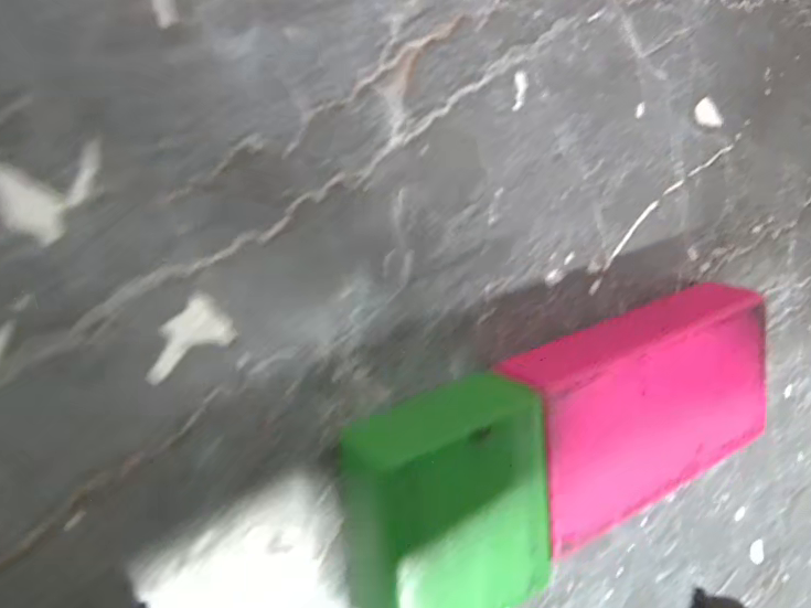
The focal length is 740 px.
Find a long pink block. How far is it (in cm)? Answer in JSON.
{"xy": [654, 386], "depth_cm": 12.8}
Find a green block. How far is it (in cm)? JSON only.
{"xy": [448, 460], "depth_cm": 10.3}
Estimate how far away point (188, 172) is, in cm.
9.3
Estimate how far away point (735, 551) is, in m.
0.179
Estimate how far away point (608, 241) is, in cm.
14.0
